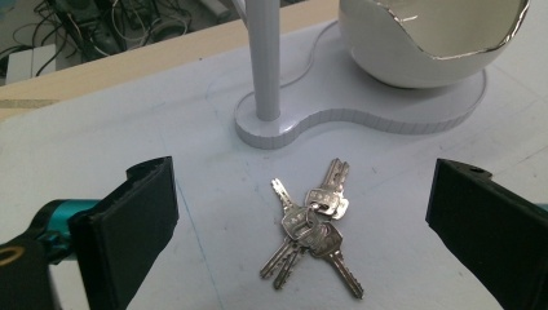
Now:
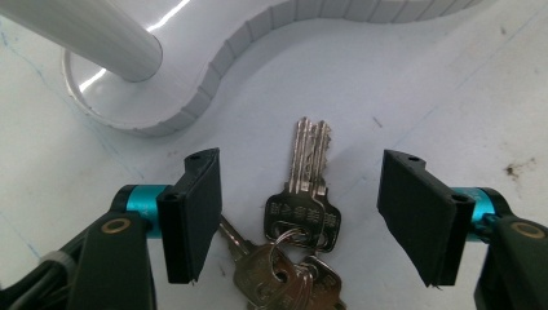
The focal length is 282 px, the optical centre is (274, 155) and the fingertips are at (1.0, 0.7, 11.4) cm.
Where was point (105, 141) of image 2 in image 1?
[235, 144]
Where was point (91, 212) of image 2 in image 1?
[215, 173]
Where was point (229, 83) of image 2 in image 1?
[303, 136]
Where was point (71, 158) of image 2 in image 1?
[215, 147]
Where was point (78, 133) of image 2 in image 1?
[222, 138]
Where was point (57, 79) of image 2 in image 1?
[223, 115]
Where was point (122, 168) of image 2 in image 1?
[238, 157]
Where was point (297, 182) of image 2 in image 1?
[329, 182]
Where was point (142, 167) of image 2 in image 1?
[249, 160]
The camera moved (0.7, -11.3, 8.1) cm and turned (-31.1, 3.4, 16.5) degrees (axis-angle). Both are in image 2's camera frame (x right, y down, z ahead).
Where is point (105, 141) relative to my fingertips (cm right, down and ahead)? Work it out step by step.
In image 1: (235, 144)
Lens distortion: small
Without the rotation = (235, 144) rotated by (31.1, -3.4, -16.5) degrees = (182, -11)
Parallax in y = -11 - 141 = -152 px
Pixels from centre = -11 - 155 = -166 px
Depth = (focal length · move down - pixels from centre · move ahead) / parallax = (282 · (-11.3) - (-166) · 8.1) / (-152) = (-3186.6 - (-1344.6)) / (-152) = -1842 / (-152) = 12.1 cm
Right of the camera = (x - centre x) · depth / focal length = (105 - 274) · 12.1 / 282 = -7.3 cm
Down from the camera = (y - centre y) · depth / focal length = (141 - 155) · 12.1 / 282 = -0.6 cm
From the fingertips = (right, down, depth) - fingertips = (-7.3, -0.6, 12.1) - (1.0, 0.7, 11.4) = (-8.3, -1.3, 0.7) cm
Between the fingers? no
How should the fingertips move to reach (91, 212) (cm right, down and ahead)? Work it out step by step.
In image 1: (215, 173)
Lens distortion: small
Without the rotation = (215, 173) rotated by (31.1, -3.4, -16.5) degrees = (174, 32)
Parallax in y = 32 - 212 = -180 px
Pixels from centre = 32 - 155 = -123 px
Depth = (focal length · move down - pixels from centre · move ahead) / parallax = (282 · (-11.3) - (-123) · 8.1) / (-180) = (-3186.6 - (-996.3)) / (-180) = -2190.3 / (-180) = 12.2 cm
Right of the camera = (x - centre x) · depth / focal length = (91 - 274) · 12.2 / 282 = -7.9 cm
Down from the camera = (y - centre y) · depth / focal length = (212 - 155) · 12.2 / 282 = 2.5 cm
From the fingertips = (right, down, depth) - fingertips = (-7.9, 2.5, 12.2) - (1.0, 0.7, 11.4) = (-8.9, 1.8, 0.8) cm
Between the fingers? no
